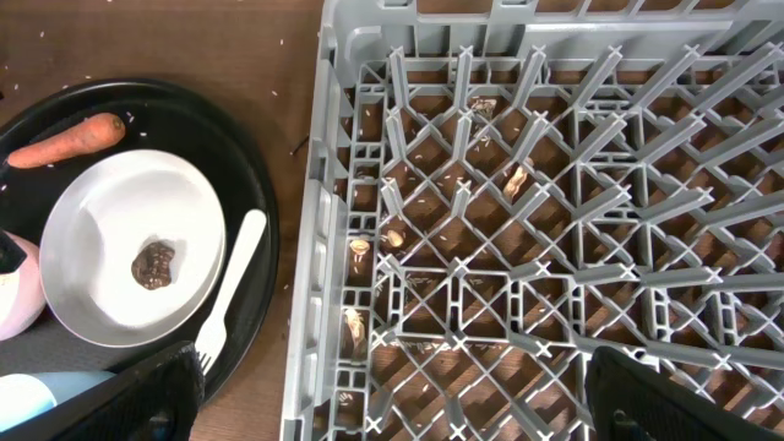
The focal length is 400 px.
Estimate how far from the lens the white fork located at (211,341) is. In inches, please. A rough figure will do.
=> I'd say 14 in.
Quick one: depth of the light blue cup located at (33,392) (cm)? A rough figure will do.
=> 30 cm or so.
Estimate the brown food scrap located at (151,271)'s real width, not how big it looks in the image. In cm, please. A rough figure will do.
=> It measures about 3 cm.
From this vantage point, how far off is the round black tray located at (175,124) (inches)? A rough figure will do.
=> Somewhere near 16 in.
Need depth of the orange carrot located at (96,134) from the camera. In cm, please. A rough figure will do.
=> 39 cm from the camera.
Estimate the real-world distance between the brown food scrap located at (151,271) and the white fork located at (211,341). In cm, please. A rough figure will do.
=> Somewhere around 9 cm.
